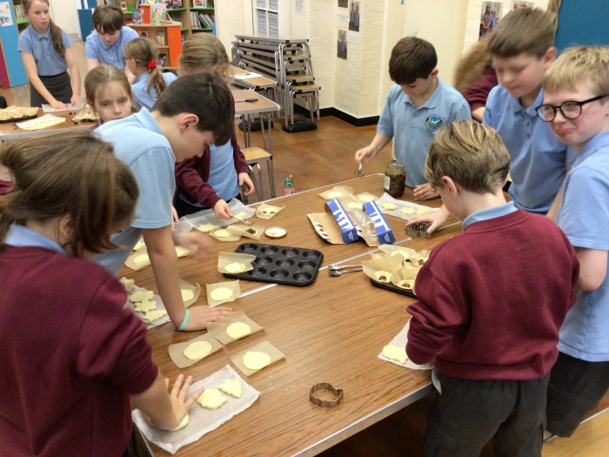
will need to grip the child in light blue polo shirt at (x=158, y=183), how wide is it
=> 0.31 m
For the blue and white box at (x=343, y=221) and the child in light blue polo shirt at (x=158, y=183), which is farther from the camera?
=> The blue and white box
How far does the camera sit from the baking tray at (x=280, y=264)?
=> 1.86 m
How far apart are the child in light blue polo shirt at (x=158, y=183) and the blue and white box at (x=343, y=221) in real space, point to point?
=> 0.70 m
